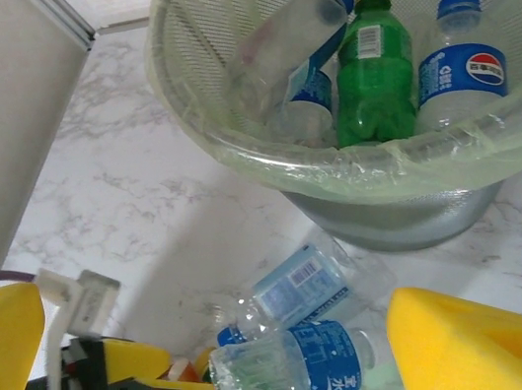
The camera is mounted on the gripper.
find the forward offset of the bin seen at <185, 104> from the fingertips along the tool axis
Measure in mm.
149 mm or so.

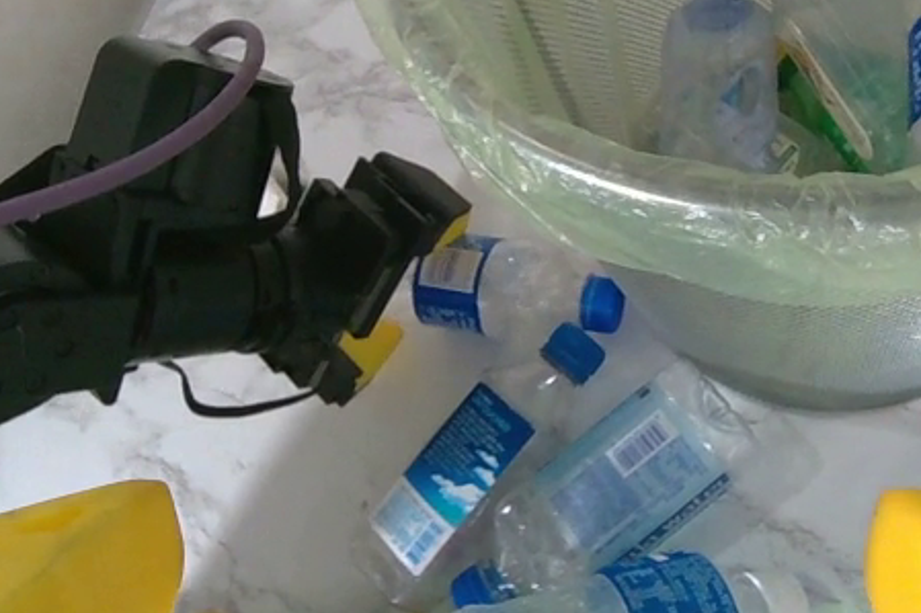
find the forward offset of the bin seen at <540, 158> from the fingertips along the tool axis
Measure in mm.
104 mm or so.

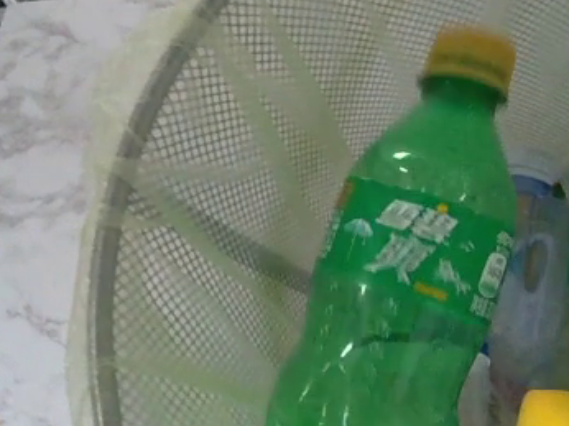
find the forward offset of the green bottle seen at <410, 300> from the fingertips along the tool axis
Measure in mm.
63 mm or so.

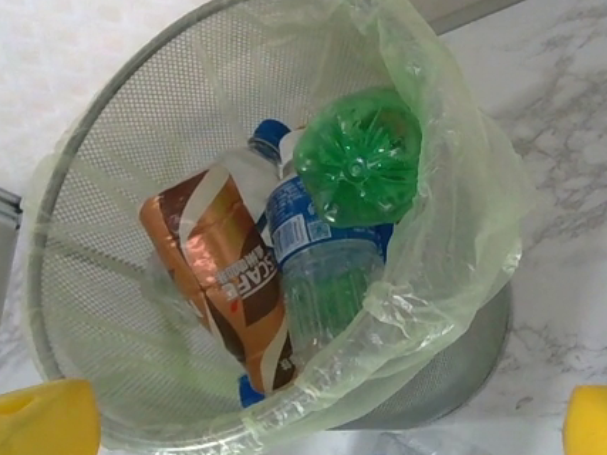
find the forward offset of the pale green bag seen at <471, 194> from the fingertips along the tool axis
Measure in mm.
129 mm or so.

